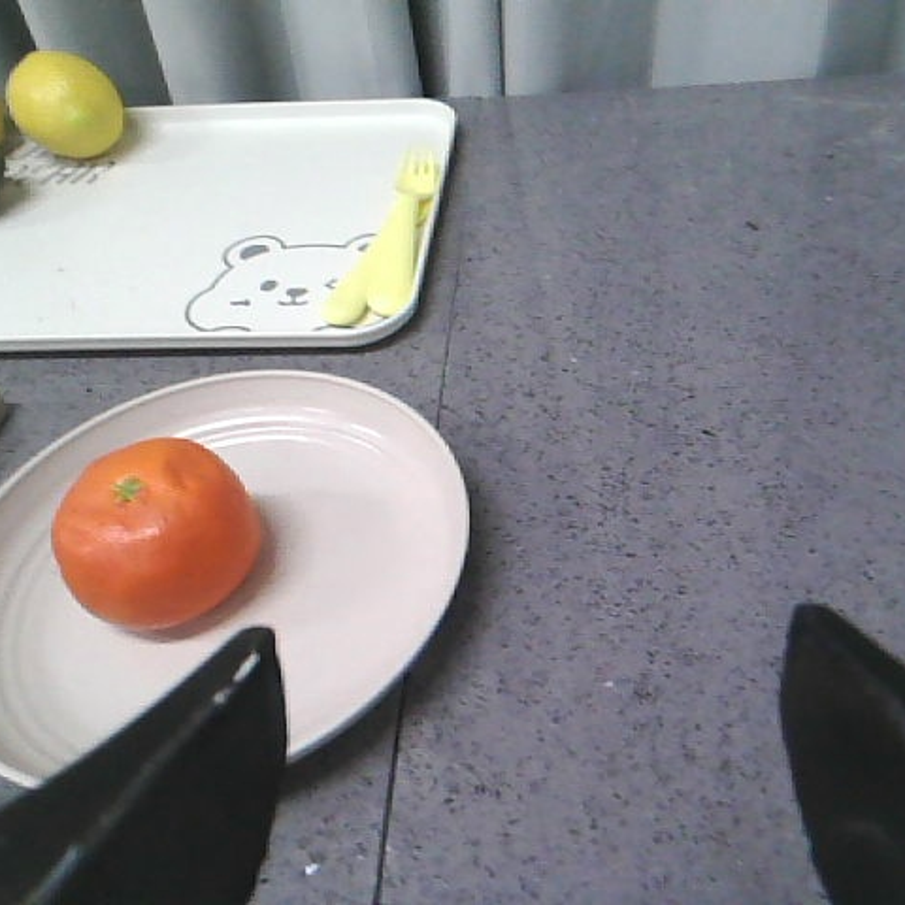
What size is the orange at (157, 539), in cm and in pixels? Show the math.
True size ~ 6.9 cm
Opposite edges: (113, 451), (195, 615)
Size in the image = sqrt((195 - 113)**2 + (615 - 451)**2) = 183 px
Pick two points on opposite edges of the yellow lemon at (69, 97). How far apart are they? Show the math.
True size ~ 6.3 cm
Opposite edges: (40, 144), (92, 63)
Size in the image = sqrt((92 - 40)**2 + (144 - 63)**2) = 96 px
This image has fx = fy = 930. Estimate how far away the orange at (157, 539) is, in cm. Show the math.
Distance = focal length * true size / size in the image = 930 * 6.9 / 183 = 35.1 cm
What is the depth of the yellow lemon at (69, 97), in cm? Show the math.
Distance = focal length * true size / size in the image = 930 * 6.3 / 96 = 61.0 cm
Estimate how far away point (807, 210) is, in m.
0.54
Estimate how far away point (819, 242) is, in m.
0.51
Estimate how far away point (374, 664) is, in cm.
32.7
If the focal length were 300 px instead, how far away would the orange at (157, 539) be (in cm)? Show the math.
Distance = focal length * true size / size in the image = 300 * 6.9 / 183 = 11.3 cm
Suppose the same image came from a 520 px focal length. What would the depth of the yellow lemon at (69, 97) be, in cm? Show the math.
Distance = focal length * true size / size in the image = 520 * 6.3 / 96 = 34.1 cm
